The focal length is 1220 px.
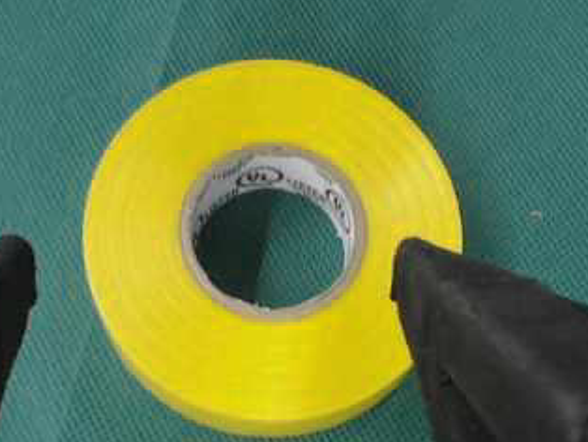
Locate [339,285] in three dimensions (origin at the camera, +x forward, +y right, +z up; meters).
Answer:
(0.236, 0.009, -0.013)

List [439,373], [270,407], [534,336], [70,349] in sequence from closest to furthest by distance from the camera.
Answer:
[534,336]
[439,373]
[270,407]
[70,349]

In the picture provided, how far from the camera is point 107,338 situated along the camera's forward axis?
24.9 centimetres

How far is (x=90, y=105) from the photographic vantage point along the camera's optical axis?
0.267 m

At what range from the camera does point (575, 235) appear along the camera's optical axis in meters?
0.263

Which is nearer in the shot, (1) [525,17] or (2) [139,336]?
(2) [139,336]

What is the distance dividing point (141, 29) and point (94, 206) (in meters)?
0.056

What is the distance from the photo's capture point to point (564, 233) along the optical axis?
0.263m

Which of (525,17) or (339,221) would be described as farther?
(525,17)

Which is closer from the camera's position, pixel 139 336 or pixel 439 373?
pixel 439 373

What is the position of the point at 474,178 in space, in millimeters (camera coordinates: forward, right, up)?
(266, 39, 9)

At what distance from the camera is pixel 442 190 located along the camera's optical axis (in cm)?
24.4

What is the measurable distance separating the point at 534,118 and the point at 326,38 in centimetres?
5.0

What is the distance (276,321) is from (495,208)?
6.0cm

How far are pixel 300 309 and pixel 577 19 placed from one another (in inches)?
3.98

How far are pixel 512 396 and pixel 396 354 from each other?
0.122 m

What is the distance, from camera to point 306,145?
0.806 feet

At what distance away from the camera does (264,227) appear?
0.259 m

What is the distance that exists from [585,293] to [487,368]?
149 mm

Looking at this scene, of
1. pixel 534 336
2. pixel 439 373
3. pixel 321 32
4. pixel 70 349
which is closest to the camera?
pixel 534 336

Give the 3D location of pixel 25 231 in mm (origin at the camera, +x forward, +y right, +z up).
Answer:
(256, -57, -2)

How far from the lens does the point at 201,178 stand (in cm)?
24.2

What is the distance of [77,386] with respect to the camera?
24.5cm
